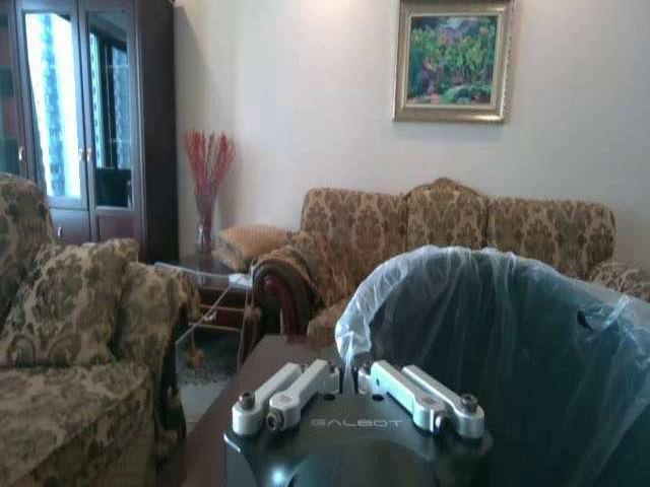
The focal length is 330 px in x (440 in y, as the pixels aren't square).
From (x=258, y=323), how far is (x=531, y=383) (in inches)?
69.06

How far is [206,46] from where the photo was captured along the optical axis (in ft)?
8.928

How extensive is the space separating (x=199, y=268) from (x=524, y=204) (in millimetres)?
2226

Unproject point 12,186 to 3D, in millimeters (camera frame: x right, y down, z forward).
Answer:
(-1298, -179, 1347)

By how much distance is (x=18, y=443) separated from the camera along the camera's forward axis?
0.847 m

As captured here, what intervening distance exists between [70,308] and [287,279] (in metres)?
0.948

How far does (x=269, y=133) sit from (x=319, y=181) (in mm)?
507

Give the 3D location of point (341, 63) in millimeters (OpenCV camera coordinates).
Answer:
(95, -1060, 2572)

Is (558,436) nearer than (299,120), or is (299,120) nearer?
(558,436)

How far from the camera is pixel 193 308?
5.052 ft

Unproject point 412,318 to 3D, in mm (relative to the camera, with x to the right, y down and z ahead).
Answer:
(69, 46, 274)

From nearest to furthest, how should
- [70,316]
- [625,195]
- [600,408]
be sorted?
[600,408]
[70,316]
[625,195]

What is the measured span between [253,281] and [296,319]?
288 mm

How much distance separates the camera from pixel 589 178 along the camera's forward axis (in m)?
2.375

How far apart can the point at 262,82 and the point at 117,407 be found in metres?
2.143

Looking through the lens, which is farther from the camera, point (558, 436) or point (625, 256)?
point (625, 256)

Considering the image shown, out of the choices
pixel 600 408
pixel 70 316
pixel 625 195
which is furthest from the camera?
pixel 625 195

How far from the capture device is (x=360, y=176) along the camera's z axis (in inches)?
103.51

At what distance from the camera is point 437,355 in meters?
0.285

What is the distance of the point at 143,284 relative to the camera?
135.0cm

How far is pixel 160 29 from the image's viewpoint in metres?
2.557

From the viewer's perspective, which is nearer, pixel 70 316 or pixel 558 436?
pixel 558 436

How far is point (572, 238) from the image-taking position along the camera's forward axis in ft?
6.921
